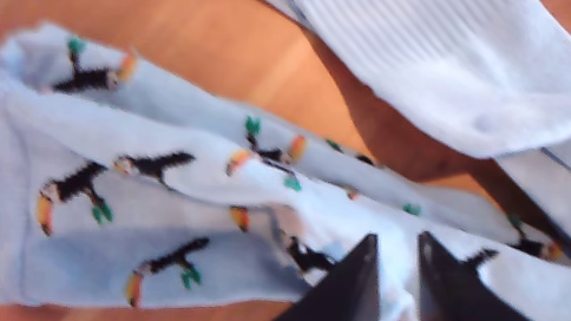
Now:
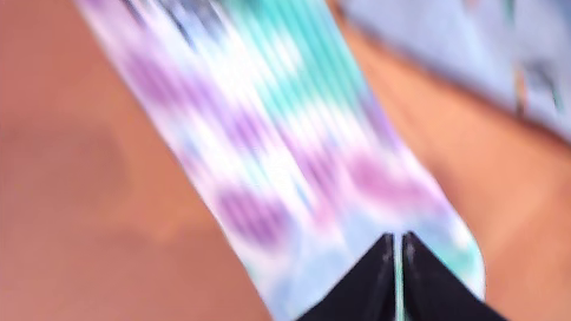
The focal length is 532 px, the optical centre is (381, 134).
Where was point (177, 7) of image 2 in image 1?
out of view
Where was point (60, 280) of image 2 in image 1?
out of view
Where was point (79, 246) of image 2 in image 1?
out of view
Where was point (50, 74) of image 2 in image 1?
out of view
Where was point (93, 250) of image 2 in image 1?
out of view
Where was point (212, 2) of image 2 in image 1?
out of view
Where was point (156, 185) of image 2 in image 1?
out of view
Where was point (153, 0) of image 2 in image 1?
out of view
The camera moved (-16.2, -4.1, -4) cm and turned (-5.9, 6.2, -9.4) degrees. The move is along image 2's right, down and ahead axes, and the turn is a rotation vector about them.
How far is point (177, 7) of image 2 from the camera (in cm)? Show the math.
Same point in image 1: out of view, so can't triangulate
Estimated depth ≈ 17.5 cm
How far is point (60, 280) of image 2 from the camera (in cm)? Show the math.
Same point in image 1: out of view, so can't triangulate
Estimated depth ≈ 18.9 cm
